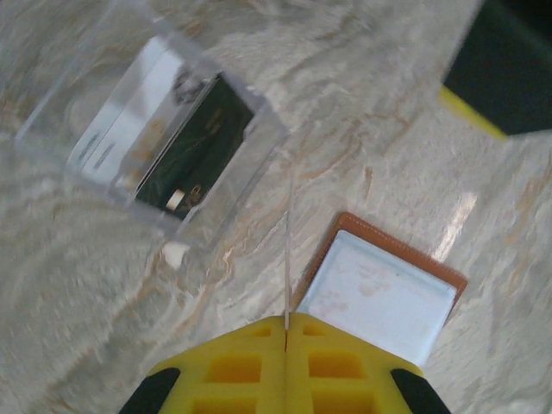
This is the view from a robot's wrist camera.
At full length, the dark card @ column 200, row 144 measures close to 0.087 metres.
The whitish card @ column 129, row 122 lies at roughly 0.193 metres from the camera.
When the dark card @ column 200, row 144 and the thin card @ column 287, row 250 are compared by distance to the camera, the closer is the dark card.
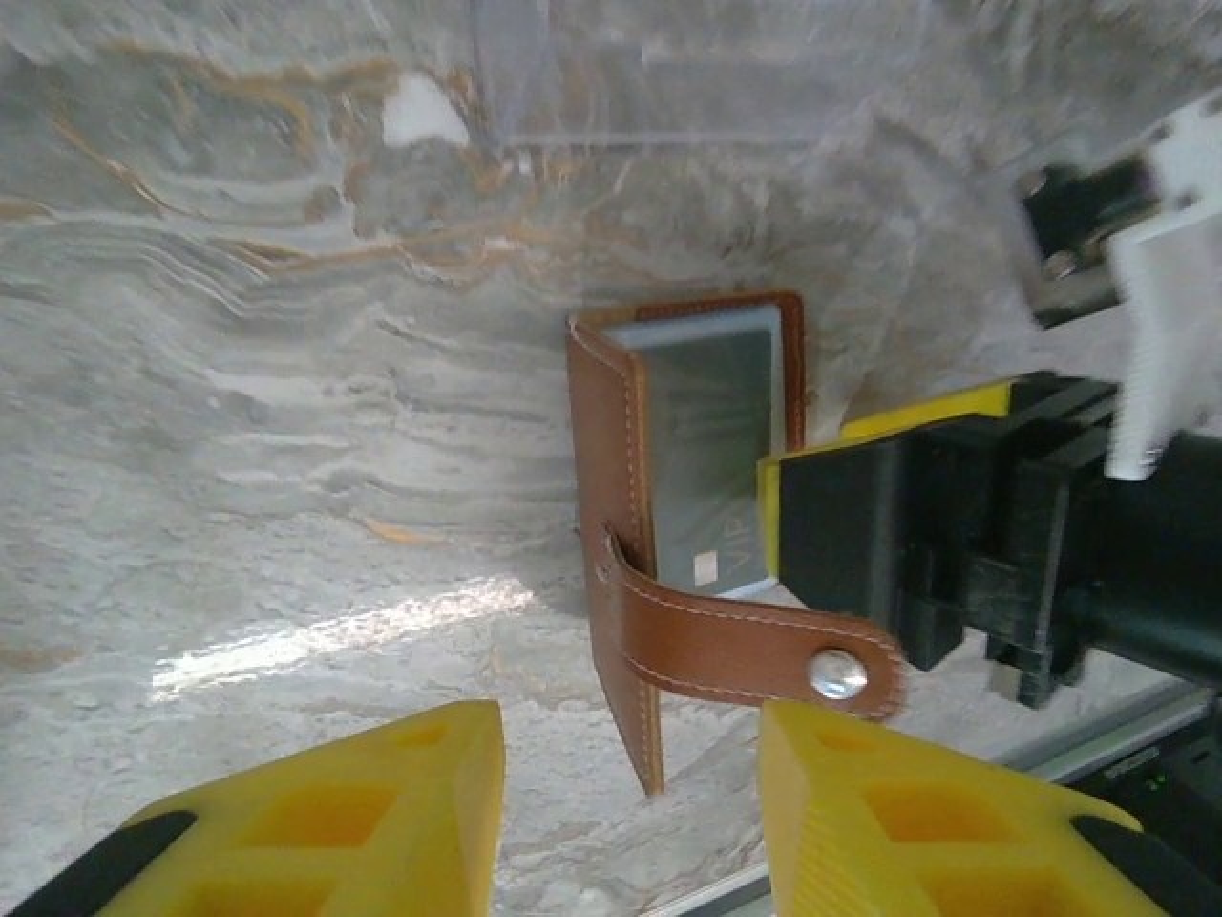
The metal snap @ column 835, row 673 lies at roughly 0.146 metres from the camera.
